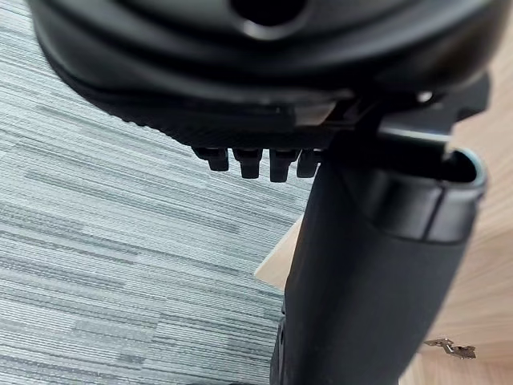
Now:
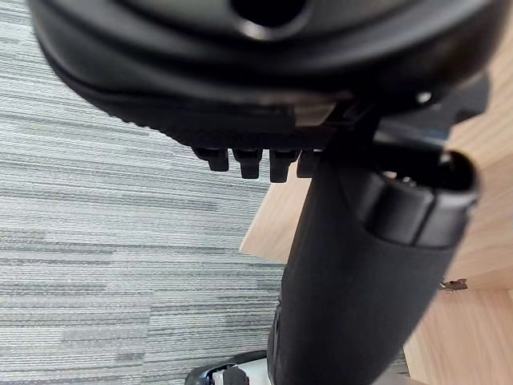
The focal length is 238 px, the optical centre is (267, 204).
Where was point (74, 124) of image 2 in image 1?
[130, 136]
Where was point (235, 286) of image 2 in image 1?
[242, 310]
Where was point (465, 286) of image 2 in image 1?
[473, 355]
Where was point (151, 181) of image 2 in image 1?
[185, 197]
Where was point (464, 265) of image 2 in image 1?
[474, 329]
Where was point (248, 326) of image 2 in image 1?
[248, 354]
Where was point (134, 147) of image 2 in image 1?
[177, 165]
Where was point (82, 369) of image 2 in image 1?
[84, 361]
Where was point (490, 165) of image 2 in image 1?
[502, 230]
